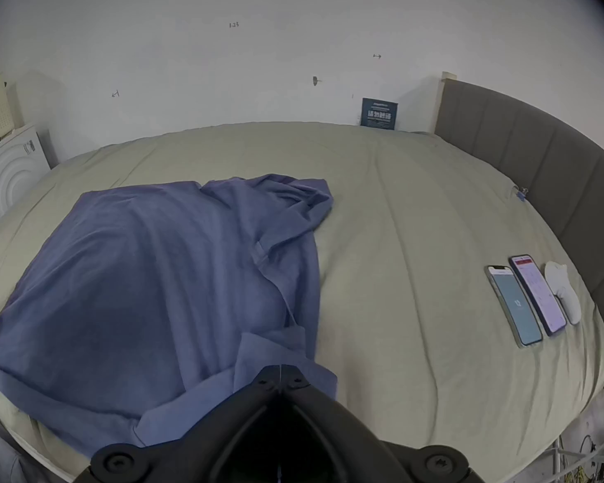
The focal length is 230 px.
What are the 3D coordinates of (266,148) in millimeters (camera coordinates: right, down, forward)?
(-92, -255, 608)

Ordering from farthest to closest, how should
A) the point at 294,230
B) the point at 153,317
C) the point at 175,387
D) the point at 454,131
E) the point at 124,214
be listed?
the point at 454,131
the point at 124,214
the point at 294,230
the point at 153,317
the point at 175,387

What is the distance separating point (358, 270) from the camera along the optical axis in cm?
29.1

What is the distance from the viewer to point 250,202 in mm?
359

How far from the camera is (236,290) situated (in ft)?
0.822

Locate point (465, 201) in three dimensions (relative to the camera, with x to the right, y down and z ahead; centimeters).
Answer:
(37.0, -10.0, 45.0)

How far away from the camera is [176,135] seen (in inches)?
31.17

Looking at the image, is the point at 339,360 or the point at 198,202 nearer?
the point at 339,360

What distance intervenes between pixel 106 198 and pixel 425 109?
1325 millimetres

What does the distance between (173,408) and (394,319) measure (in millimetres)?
237

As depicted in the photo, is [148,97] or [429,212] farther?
[148,97]

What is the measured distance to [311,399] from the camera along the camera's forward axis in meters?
0.072

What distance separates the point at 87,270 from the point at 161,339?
7.82 inches

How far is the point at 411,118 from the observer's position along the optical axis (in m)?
1.001

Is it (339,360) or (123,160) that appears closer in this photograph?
(339,360)

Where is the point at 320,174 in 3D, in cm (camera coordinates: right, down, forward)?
(4.0, -14.1, 48.6)

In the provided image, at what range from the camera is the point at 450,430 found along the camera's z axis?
0.144 metres

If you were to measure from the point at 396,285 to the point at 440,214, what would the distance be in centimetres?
22.2

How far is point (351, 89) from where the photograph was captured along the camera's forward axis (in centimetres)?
92.4

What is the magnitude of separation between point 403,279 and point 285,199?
8.50 inches

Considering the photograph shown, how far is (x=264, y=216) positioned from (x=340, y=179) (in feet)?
0.684

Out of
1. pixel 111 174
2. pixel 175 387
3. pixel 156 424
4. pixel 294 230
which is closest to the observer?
pixel 156 424

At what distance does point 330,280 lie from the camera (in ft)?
0.911
